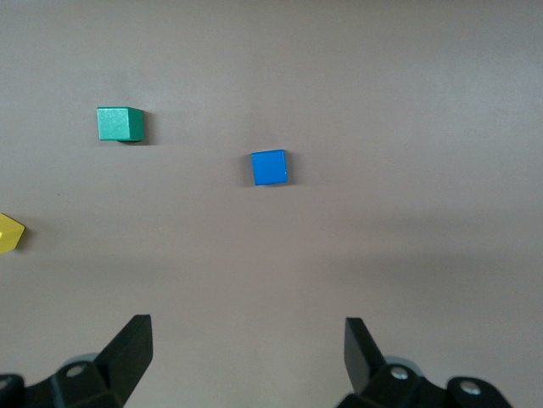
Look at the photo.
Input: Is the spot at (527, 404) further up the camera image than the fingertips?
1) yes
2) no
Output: 2) no
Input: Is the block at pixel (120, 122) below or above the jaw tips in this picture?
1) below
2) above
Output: 2) above
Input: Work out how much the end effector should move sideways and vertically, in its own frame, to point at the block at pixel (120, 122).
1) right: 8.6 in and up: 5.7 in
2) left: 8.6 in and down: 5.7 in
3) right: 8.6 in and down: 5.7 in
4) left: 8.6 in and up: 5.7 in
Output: 4) left: 8.6 in and up: 5.7 in
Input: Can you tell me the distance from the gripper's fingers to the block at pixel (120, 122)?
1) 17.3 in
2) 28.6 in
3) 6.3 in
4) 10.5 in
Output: 1) 17.3 in
